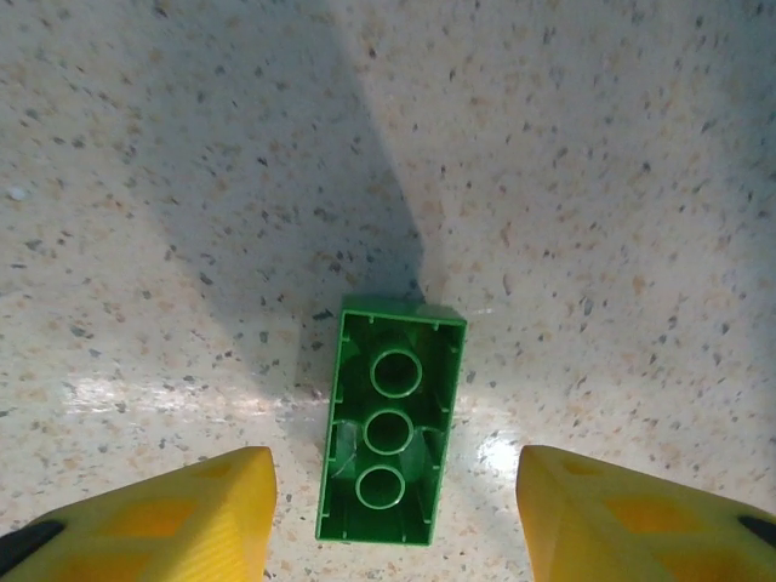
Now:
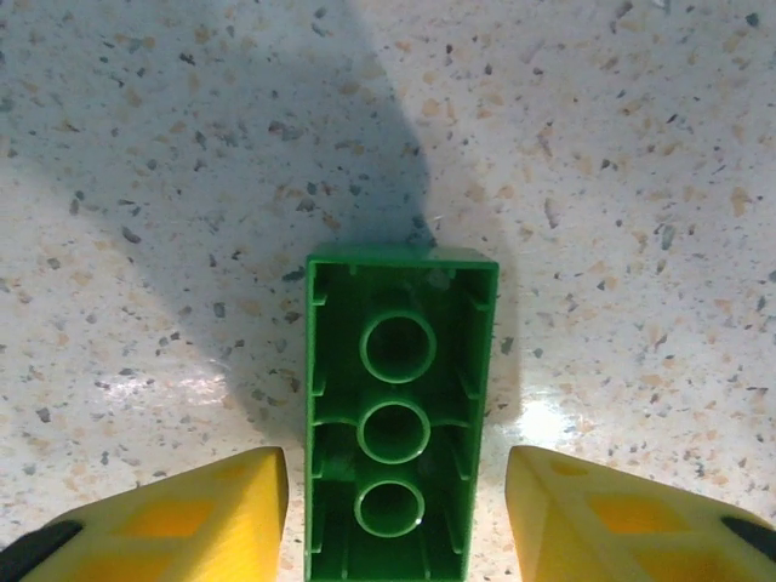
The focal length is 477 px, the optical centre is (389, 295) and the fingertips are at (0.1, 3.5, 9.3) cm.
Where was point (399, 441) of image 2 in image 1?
[390, 439]
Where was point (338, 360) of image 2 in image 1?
[351, 379]
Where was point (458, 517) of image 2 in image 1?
[428, 495]
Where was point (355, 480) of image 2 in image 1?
[357, 465]
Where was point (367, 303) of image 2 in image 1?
[377, 342]
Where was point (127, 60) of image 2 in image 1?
[220, 159]
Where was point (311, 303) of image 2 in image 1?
[340, 340]
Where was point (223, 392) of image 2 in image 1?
[259, 398]
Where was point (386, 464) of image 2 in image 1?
[381, 454]
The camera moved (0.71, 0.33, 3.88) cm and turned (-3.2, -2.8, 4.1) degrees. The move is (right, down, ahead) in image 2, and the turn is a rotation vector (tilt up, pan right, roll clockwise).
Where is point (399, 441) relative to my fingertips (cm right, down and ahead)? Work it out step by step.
Same point in image 1: (390, 439)
Lens distortion: small
With the camera's turn undone = (390, 439) rotated by (3.2, 2.8, -4.1) degrees = (422, 409)
Disparity in y = 409 - 441 = -32 px
Pixels from centre = 409 - 295 = 114 px
Depth = (focal length * move down - pixels from centre * move ahead) / disparity = (477 * 0.33 - 114 * 3.88) / (-32) = (157.41 - 442.32) / (-32) = -284.91 / (-32) = 8.9 cm
Right of the camera = (x - centre x) * depth / focal length = (399 - 389) * 8.9 / 477 = 0.2 cm
Down from the camera = (y - centre y) * depth / focal length = (441 - 295) * 8.9 / 477 = 2.7 cm
From the fingertips = (right, down, depth) - fingertips = (0.2, 2.7, 8.9) - (0.1, 3.5, 9.3) = (0.1, -0.8, -0.4) cm
Between the fingers? yes
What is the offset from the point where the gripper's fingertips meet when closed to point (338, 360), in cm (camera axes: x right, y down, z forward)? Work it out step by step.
Same point in image 1: (351, 379)
Lens distortion: small
With the camera's turn undone = (351, 379) rotated by (3.2, 2.8, -4.1) degrees = (380, 353)
Disparity in x = 380 - 338 = 42 px
Pixels from centre = 380 - 389 = -9 px
Depth = (focal length * move right - pixels from centre * move ahead) / disparity = (477 * 0.71 - (-9) * 3.88) / 42 = (338.67 - (-34.92)) / 42 = 373.59 / 42 = 8.9 cm
Right of the camera = (x - centre x) * depth / focal length = (338 - 389) * 8.9 / 477 = -1.0 cm
Down from the camera = (y - centre y) * depth / focal length = (360 - 295) * 8.9 / 477 = 1.2 cm
From the fingertips = (right, down, depth) - fingertips = (-1.0, 1.2, 8.9) - (0.1, 3.5, 9.3) = (-1.1, -2.3, -0.4) cm
Between the fingers? no
